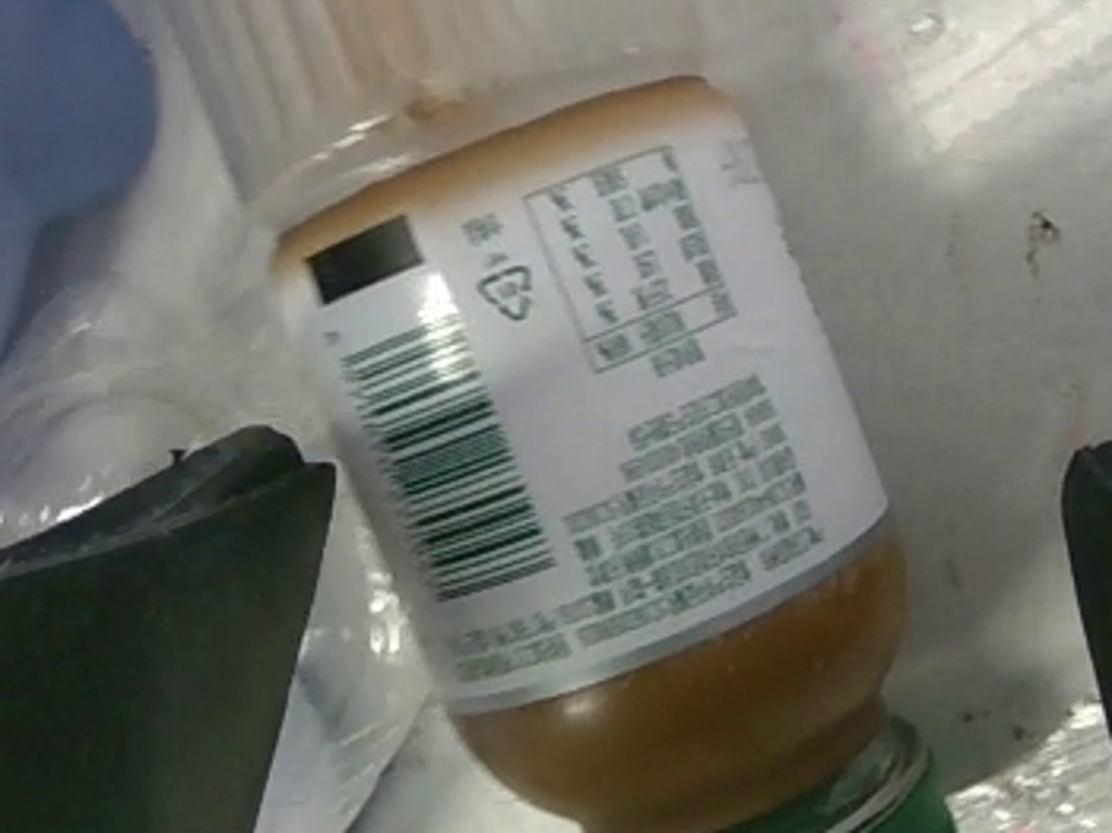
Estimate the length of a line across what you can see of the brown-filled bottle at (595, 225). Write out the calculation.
Real size ≈ 4.8 cm
Endpoints: (292, 343), (759, 162)
Size in pixels = √((759 − 292)² + (343 − 162)²) = 501 px
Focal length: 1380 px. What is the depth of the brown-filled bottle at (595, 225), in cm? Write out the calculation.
Distance from the camera = focal length × real size ÷ size in pixels = 1380 × 4.8 ÷ 501 = 13.2 cm
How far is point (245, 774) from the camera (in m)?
0.13
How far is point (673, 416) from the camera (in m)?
0.12
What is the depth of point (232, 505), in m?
0.12
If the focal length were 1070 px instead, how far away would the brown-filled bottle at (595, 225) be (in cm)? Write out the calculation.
Distance from the camera = focal length × real size ÷ size in pixels = 1070 × 4.8 ÷ 501 = 10.3 cm
